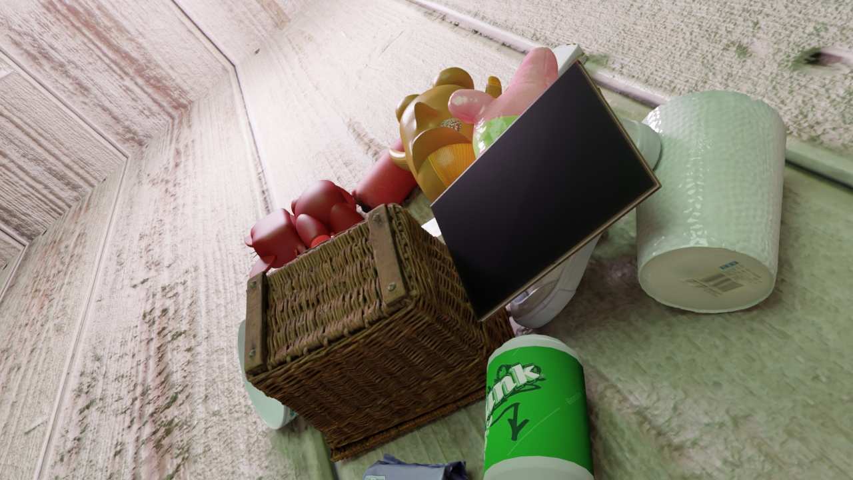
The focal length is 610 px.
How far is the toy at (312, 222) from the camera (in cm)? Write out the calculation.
Opposite edges: (249, 276), (360, 213)
Actual size ≈ 20.6 cm
Size in pixels = √((360 - 249)² + (276 - 213)²) = 128 px
Distance from the camera = focal length · actual size / size in pixels = 610 · 20.6 / 128 = 98.2 cm
